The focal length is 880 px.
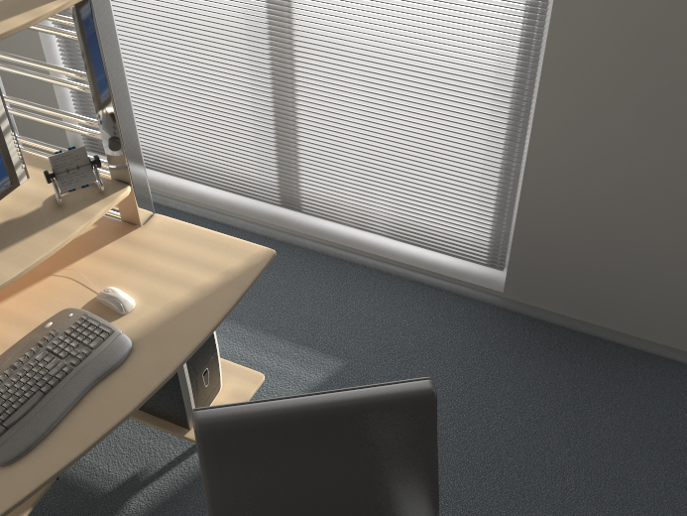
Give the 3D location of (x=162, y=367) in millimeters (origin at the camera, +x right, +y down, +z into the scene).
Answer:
(-458, 276, 2194)

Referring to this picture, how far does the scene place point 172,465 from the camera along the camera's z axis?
112 inches

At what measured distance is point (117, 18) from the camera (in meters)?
3.38

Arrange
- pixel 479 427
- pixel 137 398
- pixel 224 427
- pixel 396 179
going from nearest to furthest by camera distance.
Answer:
pixel 224 427 < pixel 137 398 < pixel 479 427 < pixel 396 179

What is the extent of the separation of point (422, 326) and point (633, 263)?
2.54 ft

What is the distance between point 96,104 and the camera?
7.68 ft

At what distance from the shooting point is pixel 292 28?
121 inches

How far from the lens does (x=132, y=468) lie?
2828 mm

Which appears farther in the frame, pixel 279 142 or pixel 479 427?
pixel 279 142

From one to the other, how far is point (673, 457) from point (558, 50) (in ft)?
4.41

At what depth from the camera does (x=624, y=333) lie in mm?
3214

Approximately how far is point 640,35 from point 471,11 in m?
0.52

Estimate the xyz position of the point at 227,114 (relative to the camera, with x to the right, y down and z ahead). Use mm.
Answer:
(-456, -562, 3464)

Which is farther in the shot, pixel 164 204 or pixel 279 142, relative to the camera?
pixel 164 204

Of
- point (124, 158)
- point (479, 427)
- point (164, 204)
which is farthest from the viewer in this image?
point (164, 204)

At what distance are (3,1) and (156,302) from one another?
0.83m

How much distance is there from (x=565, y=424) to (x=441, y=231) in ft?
2.82

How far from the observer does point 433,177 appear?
3.22 meters

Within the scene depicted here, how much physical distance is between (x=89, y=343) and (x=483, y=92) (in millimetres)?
1514

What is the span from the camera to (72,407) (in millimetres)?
2097

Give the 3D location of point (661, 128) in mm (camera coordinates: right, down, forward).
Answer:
(939, -381, 2660)

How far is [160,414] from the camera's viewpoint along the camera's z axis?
9.15 feet

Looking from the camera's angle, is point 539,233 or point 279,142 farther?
point 279,142
